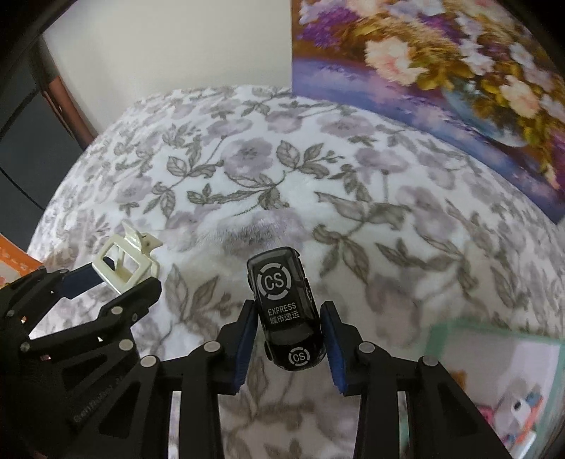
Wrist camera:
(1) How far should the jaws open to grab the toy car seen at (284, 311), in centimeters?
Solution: It measures about 2.9 centimeters.
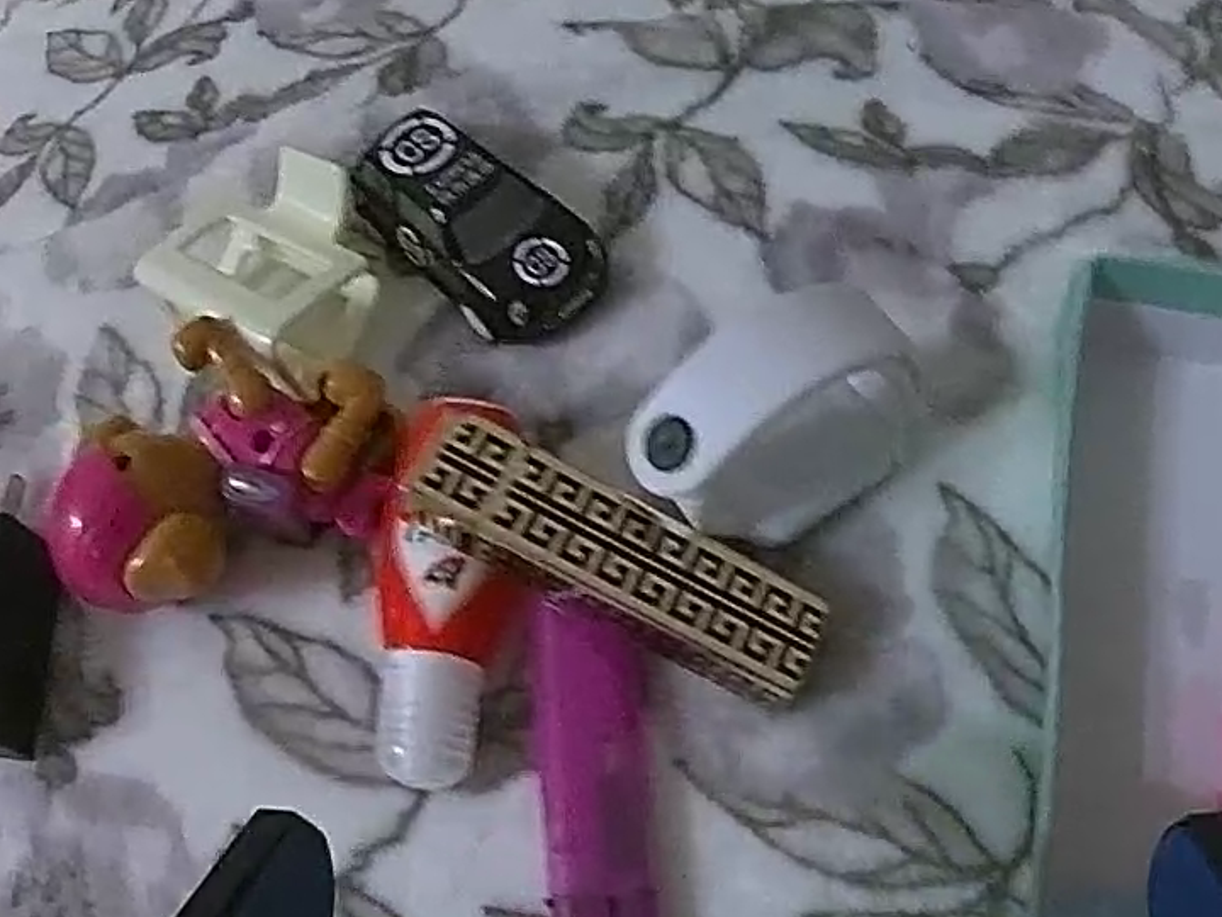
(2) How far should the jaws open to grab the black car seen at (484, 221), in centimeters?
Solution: It measures about 3.3 centimeters.
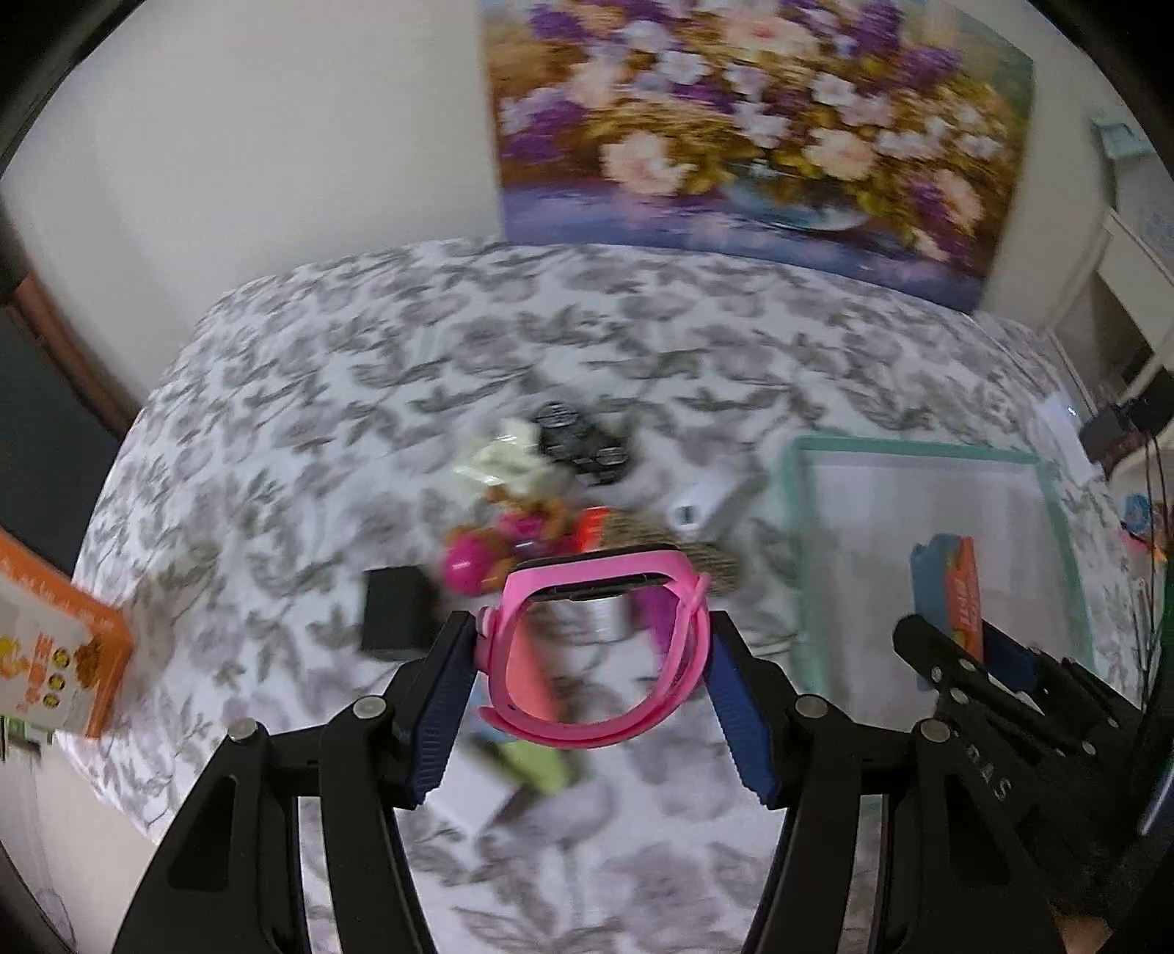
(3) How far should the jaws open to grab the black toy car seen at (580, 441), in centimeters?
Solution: It measures about 3.8 centimeters.
